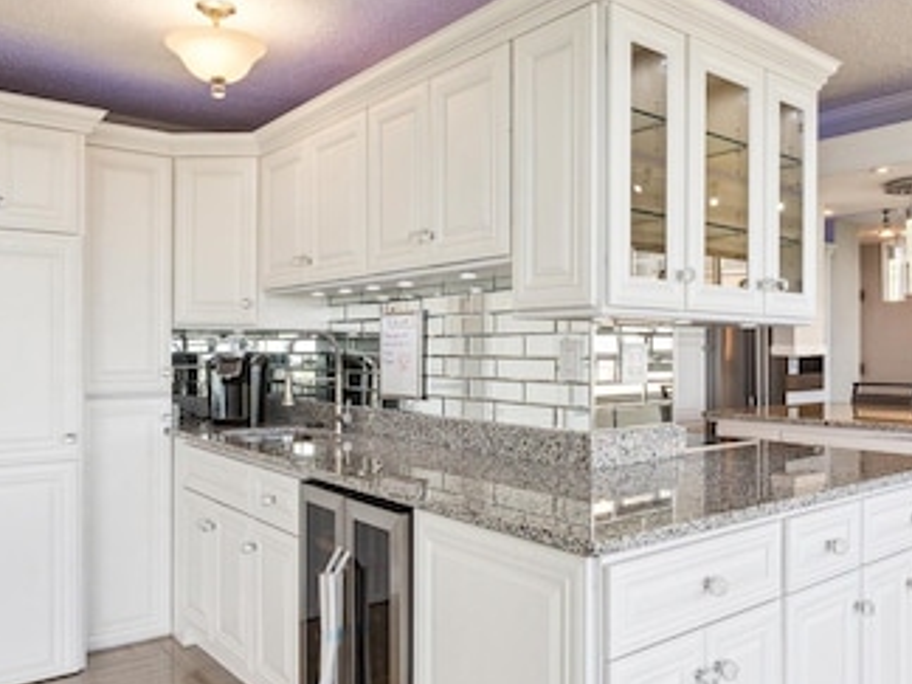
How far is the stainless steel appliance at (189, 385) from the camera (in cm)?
380.1
